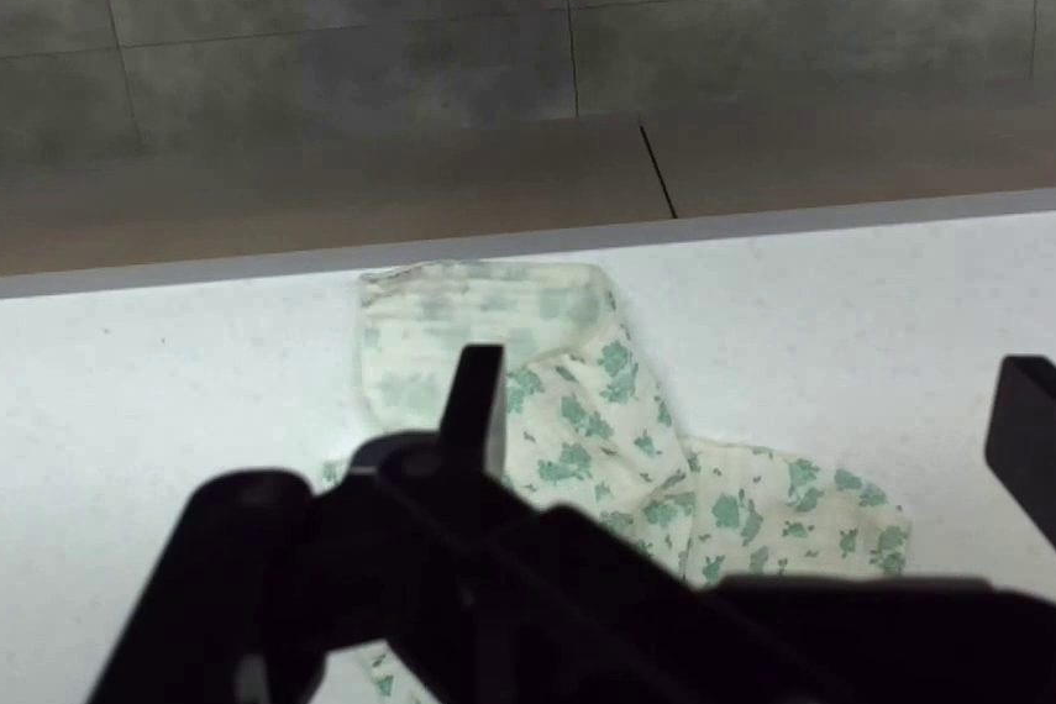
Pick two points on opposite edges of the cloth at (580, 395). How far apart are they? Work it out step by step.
Actual size ≈ 26.0 cm
Edges: (361, 290), (905, 552)
Size in pixels = sqrt((905 - 361)^2 + (552 - 290)^2) = 604 px
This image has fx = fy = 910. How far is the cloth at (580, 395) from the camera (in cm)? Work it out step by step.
Distance = focal length * actual size / size in pixels = 910 * 26.0 / 604 = 39.2 cm
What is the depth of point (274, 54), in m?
1.20
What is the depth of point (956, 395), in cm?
38.2
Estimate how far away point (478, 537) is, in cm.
9.4
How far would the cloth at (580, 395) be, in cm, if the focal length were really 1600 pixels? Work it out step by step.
Distance = focal length * actual size / size in pixels = 1600 * 26.0 / 604 = 68.9 cm
